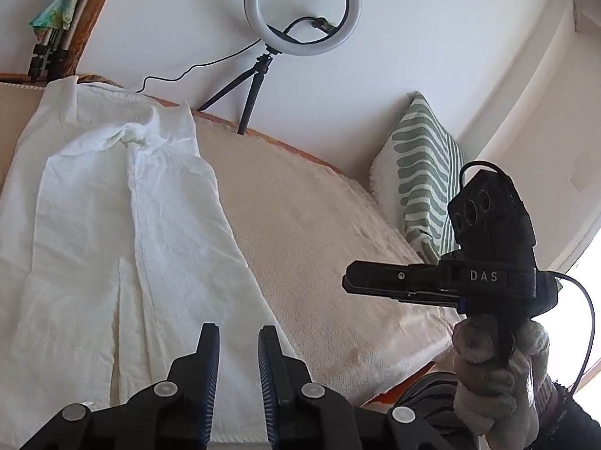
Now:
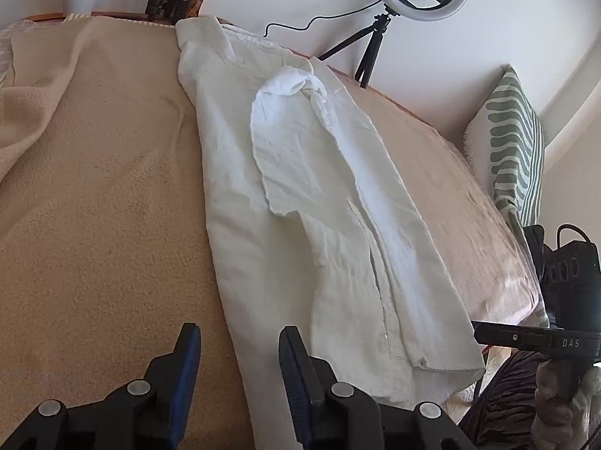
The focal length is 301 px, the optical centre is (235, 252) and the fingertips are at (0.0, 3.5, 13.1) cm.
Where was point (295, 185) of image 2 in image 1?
[65, 247]
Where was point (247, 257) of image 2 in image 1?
out of view
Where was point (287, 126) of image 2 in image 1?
[86, 185]
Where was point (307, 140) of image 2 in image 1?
[104, 197]
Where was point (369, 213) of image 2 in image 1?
[141, 270]
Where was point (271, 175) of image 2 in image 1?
[41, 240]
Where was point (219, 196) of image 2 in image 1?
out of view
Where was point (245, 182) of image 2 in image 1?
[16, 248]
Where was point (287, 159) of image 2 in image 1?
[68, 221]
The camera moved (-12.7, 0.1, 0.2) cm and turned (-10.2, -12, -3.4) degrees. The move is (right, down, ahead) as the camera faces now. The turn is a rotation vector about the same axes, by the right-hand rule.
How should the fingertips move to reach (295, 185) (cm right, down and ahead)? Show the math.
In image 1: (65, 247)
Lens distortion: too large to triangulate
Depth by eye ≈ 21.9 cm
Right of the camera ≈ 4.5 cm
Down from the camera ≈ -5.0 cm
From the fingertips = (right, down, depth) - fingertips = (4.5, -5.0, 21.9) - (0.0, 3.5, 13.1) = (4.5, -8.5, 8.8) cm
If I closed now, would that point be between the fingertips? no
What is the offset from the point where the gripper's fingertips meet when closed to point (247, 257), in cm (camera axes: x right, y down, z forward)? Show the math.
In image 1: out of view, so can't triangulate
Depth by eye ≈ 16.8 cm
Right of the camera = (x - centre x) * depth / focal length = (247 - 235) * 16.8 / 301 = 0.7 cm
Down from the camera = (y - centre y) * depth / focal length = (257 - 252) * 16.8 / 301 = 0.3 cm
From the fingertips = (right, down, depth) - fingertips = (0.7, 0.3, 16.8) - (0.0, 3.5, 13.1) = (0.7, -3.2, 3.7) cm
If I closed now, would that point be between the fingertips? no
